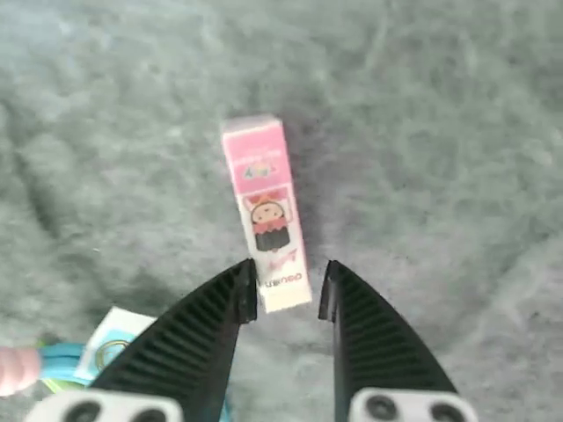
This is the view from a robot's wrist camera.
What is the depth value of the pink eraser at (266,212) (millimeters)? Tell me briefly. Looking through the camera, the pink eraser at (266,212) is about 115 mm away.
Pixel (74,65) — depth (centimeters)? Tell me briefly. The range from the camera to pixel (74,65) is 12 cm.
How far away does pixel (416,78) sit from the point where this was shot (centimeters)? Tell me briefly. From where the picture was taken, pixel (416,78) is about 11 cm away.
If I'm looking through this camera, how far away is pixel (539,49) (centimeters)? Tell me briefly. In this image, the depth of pixel (539,49) is roughly 11 cm.
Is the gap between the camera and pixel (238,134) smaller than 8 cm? no
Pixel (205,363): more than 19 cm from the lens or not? no
